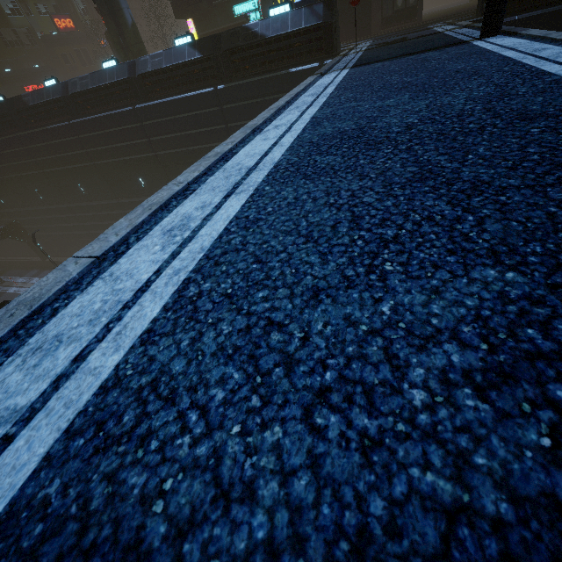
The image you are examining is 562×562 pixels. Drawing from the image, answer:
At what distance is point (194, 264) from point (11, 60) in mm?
60307

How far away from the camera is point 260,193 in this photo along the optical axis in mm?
2279

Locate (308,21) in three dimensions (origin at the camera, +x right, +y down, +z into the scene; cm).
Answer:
(130, -1217, 1318)

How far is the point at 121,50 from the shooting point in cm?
1969

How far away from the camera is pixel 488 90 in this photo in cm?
321

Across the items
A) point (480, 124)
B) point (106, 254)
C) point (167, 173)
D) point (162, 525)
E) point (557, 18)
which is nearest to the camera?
point (162, 525)

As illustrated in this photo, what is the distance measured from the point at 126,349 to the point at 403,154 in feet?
7.79

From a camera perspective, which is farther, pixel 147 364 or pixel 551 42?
pixel 551 42

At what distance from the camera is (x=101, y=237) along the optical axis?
222 cm

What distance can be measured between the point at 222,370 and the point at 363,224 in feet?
3.65

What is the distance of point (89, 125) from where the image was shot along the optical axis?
1939cm

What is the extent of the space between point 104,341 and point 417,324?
4.48 ft

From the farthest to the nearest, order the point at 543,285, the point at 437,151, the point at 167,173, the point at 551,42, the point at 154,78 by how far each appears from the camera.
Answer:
1. the point at 167,173
2. the point at 154,78
3. the point at 551,42
4. the point at 437,151
5. the point at 543,285

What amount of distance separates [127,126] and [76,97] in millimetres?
4177

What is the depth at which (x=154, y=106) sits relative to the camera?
17.3 meters

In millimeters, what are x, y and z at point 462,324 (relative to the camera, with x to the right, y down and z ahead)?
(642, 154, 995)

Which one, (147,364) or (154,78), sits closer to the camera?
(147,364)

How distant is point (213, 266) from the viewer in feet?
5.27

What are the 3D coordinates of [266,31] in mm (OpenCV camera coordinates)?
(-717, -12357, 13898)

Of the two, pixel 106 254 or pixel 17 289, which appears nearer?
pixel 106 254

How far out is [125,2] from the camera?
711 inches

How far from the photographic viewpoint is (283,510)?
27.6 inches

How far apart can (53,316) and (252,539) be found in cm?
161
